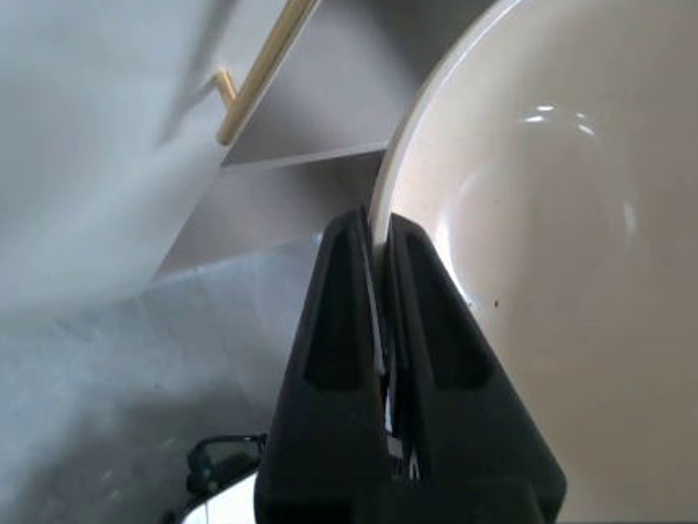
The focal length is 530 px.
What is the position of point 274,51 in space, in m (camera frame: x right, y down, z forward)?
(-0.037, -0.104, 0.260)

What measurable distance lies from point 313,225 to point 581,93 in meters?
0.708

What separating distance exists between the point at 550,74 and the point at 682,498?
125 mm

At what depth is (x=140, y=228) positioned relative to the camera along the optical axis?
0.480 meters

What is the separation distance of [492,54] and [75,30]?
162mm

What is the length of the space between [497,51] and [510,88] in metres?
0.018

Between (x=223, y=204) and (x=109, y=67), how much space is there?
554 millimetres

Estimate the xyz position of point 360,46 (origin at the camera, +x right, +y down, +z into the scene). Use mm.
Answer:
(13, -265, 647)

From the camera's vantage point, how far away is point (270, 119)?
0.540 meters

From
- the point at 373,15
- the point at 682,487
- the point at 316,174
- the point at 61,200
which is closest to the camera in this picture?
the point at 682,487

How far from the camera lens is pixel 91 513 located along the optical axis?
684mm

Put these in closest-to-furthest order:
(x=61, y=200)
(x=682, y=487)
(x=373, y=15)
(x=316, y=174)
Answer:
(x=682, y=487) → (x=61, y=200) → (x=373, y=15) → (x=316, y=174)

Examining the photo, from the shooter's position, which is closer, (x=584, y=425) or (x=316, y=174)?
(x=584, y=425)

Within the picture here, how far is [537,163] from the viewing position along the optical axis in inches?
6.80

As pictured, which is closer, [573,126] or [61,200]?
[573,126]

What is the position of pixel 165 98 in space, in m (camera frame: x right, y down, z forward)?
(-0.100, -0.089, 0.283)

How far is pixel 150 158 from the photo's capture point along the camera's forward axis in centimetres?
35.0

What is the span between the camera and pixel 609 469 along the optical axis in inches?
6.17

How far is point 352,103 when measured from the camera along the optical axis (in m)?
0.609

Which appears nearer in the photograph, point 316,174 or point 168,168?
point 168,168

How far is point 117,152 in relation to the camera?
321 mm

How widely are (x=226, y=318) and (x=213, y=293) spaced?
0.148 ft

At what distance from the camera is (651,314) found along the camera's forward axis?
0.179 m
